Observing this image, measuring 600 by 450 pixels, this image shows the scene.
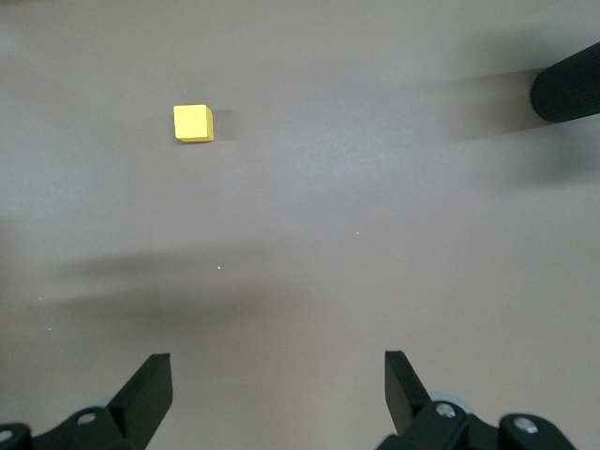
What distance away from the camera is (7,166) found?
597 millimetres

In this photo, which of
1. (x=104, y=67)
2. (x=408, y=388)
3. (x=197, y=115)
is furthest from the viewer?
(x=104, y=67)

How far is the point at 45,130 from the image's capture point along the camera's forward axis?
59.4cm

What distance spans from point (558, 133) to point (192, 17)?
2.105 ft

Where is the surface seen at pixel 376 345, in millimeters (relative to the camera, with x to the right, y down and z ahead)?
(131, 211, 641)

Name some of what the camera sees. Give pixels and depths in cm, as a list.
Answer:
- yellow block [194, 124]: 55.0 cm

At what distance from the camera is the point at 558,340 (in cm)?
64.9

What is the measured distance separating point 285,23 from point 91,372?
0.68 meters

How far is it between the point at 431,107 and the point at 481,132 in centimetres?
9.6

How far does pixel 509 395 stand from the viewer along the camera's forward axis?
656mm

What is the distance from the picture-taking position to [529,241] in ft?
2.07

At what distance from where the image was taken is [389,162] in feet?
2.01

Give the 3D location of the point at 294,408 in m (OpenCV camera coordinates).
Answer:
(-0.013, 0.327, 0.649)

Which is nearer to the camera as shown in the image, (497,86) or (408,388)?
(408,388)

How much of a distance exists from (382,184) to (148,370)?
0.52 meters

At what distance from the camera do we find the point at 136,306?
2.049ft

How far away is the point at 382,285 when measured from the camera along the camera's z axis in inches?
24.86

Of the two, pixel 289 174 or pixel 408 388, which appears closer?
pixel 408 388
